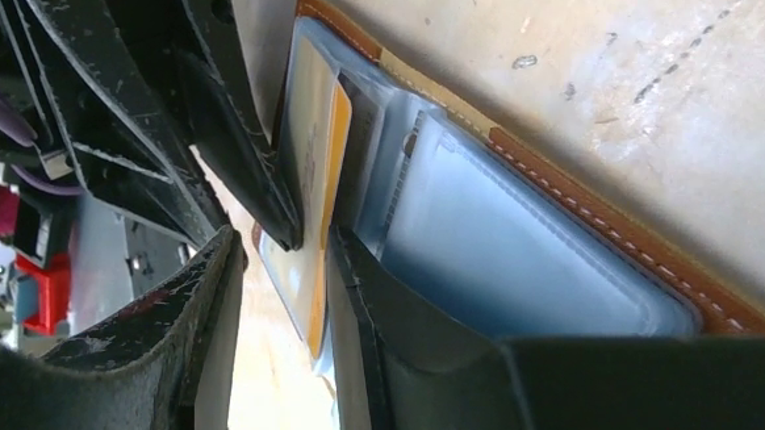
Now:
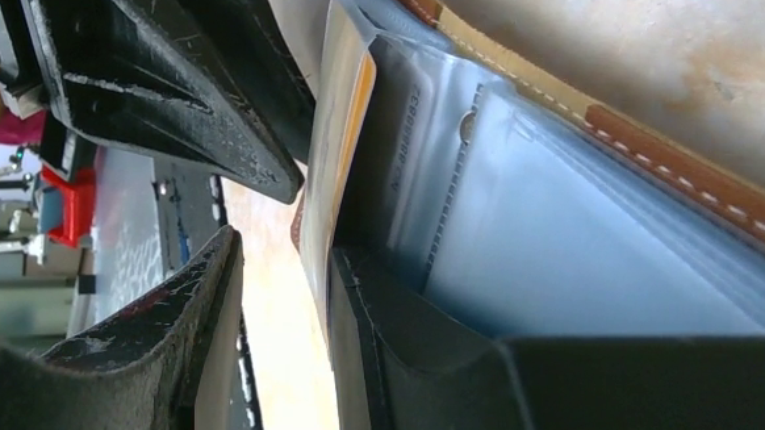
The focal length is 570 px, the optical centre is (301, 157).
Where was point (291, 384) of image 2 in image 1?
[259, 424]
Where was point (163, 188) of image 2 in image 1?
[136, 263]
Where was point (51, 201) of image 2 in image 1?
[26, 290]
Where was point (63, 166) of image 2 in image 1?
[38, 253]
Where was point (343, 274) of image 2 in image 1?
on the gripper
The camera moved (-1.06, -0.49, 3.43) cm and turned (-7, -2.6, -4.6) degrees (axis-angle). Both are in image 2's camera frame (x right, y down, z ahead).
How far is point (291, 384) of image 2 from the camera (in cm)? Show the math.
Same point in image 1: (259, 424)
Lens distortion: small
Without the rotation = (259, 424) rotated by (7, 2.6, 4.6) degrees = (269, 340)
Disparity in y = 340 − 384 = -44 px
Pixels from centre = 340 − 157 = 183 px
Depth = (focal length × move down − pixels from centre × move ahead) / disparity = (570 × (-0.49) − 183 × 3.43) / (-44) = (-279.3 − 627.69) / (-44) = -906.99 / (-44) = 20.6 cm
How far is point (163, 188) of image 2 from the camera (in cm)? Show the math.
Same point in image 1: (136, 263)
Lens distortion: small
Without the rotation = (136, 263) rotated by (7, 2.6, 4.6) degrees = (161, 179)
Disparity in y = 179 − 188 = -9 px, too small to triangulate
Depth by eye ≈ 40.1 cm
